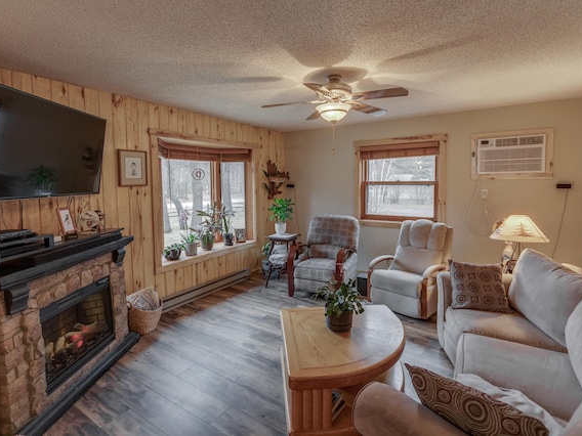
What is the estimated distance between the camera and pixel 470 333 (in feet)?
7.24

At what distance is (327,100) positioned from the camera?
2606mm

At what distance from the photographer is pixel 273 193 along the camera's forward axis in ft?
17.4

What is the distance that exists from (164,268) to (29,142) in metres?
1.96

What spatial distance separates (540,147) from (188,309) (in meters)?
4.48

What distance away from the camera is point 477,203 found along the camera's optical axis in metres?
4.12

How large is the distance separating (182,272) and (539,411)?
3.52 metres

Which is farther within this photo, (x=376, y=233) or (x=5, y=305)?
(x=376, y=233)

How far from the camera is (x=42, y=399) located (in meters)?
2.00

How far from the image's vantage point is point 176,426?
196 centimetres

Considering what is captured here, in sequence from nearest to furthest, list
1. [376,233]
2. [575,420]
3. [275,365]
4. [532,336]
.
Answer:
[575,420]
[532,336]
[275,365]
[376,233]

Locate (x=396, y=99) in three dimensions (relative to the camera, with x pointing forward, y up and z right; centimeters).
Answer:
(344, 126, 111)

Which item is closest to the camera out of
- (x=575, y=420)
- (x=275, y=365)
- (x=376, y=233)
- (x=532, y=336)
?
(x=575, y=420)

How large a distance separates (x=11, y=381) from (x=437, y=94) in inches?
161

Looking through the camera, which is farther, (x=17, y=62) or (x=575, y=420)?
(x=17, y=62)

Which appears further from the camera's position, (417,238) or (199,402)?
(417,238)

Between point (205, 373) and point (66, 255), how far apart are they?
4.41ft

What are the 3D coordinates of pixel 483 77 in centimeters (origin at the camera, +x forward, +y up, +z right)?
(277, 120, 163)

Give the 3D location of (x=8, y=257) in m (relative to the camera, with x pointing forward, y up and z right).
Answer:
(1.83, -0.23, -1.65)

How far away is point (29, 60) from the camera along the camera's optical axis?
2.20 m

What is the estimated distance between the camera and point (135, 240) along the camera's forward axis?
3.38m

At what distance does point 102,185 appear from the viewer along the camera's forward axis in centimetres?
303

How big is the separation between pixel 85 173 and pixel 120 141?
67 cm
